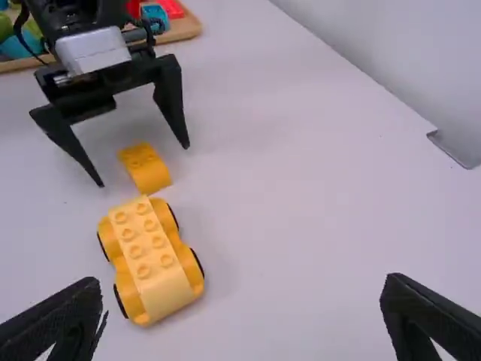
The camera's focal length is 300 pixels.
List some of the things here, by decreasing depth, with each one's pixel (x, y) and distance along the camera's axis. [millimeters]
1. wooden tray: [186, 28]; 504 mm
2. blue toy block: [149, 10]; 480 mm
3. orange toy block: [141, 162]; 283 mm
4. yellow toy car: [158, 274]; 196 mm

